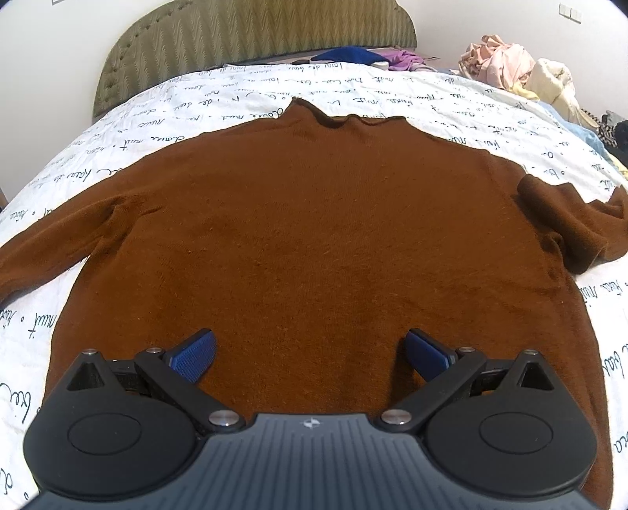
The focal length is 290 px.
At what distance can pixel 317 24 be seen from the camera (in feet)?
3.585

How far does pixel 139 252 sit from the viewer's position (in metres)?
0.185

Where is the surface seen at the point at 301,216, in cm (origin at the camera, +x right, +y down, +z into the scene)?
(-0.7, -3.3, 21.8)

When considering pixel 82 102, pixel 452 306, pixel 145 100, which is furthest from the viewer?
pixel 82 102

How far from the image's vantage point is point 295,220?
21.6 cm

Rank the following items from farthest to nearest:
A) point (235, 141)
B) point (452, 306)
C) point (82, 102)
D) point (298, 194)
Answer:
point (82, 102) → point (235, 141) → point (298, 194) → point (452, 306)

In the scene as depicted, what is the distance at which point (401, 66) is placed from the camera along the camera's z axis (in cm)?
89.0

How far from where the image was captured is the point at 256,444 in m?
0.051

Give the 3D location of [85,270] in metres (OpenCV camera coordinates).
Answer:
(-0.171, 0.008, 0.175)

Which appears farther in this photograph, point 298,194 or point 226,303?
point 298,194

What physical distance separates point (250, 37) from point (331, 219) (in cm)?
116.7

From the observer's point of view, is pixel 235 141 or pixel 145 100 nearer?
pixel 235 141

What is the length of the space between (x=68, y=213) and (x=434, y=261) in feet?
1.116

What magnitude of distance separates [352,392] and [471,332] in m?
0.080

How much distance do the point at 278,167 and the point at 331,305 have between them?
16.0 cm

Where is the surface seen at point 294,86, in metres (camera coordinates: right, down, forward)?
(-0.029, -0.335, 0.490)

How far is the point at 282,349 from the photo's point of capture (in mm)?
144

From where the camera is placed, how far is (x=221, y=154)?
0.944 feet

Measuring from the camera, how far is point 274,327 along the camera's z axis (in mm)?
153

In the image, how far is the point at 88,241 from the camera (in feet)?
0.663

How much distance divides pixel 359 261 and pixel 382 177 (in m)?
0.110

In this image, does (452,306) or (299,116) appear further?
(299,116)

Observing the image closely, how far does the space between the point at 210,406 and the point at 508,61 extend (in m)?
1.205
